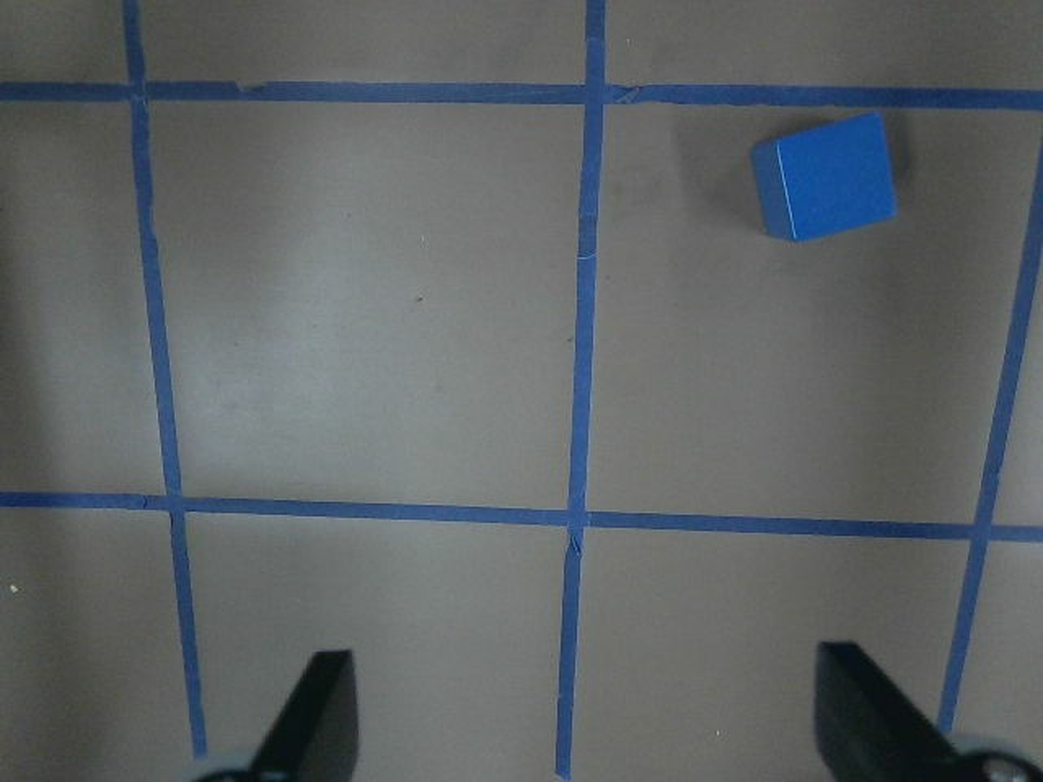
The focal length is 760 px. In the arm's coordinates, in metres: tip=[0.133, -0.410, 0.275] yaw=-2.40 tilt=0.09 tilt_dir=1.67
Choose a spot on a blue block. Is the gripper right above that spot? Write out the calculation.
Blue block: at (823, 178)
Where the gripper would land: (571, 403)
Gap right in the image ~ 0.118 m
Gap up in the image ~ 0.117 m
Image right, in the arm's axes = (cos(yaw), sin(yaw)) = (cos(-2.40), sin(-2.40)) = (-0.737, -0.675)
Image up, in the arm's axes = (-sin(yaw), cos(yaw)) = (0.675, -0.737)
Move = gap right * image right + gap up * image up = 0.118 * (-0.737, -0.675) + 0.117 * (0.675, -0.737) = (-0.008, -0.166) m
Goal = tip + move = (0.133, -0.410) + (-0.008, -0.166) = (0.125, -0.576) m
Distance to move = sqrt((-0.008)**2 + (-0.166)**2) = 0.166 m
Lined up (within 0.02 m)? 0.166 >= 0.02, so no
